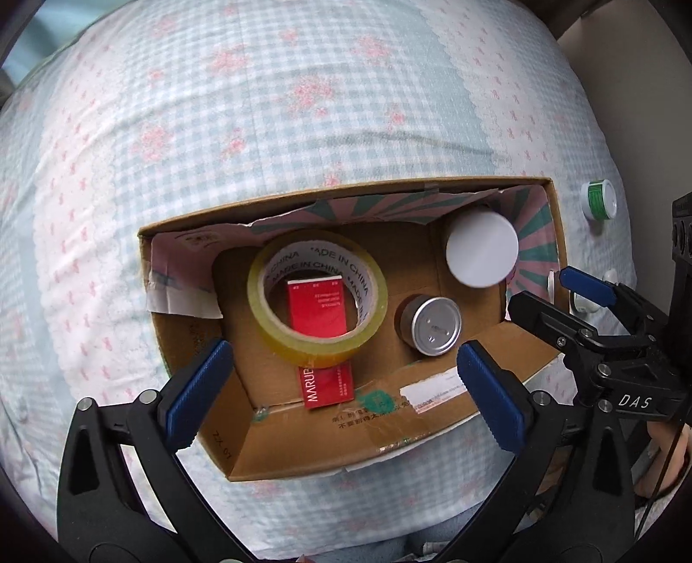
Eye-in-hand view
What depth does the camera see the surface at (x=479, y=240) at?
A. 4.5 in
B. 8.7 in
B.
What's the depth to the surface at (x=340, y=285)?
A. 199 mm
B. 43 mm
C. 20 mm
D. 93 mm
A.
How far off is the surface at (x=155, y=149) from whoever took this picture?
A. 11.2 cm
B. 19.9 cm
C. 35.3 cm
B.
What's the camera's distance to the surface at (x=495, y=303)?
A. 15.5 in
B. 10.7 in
B.
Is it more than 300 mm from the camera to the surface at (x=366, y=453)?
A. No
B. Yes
A.
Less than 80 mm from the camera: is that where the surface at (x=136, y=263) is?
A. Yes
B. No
B.
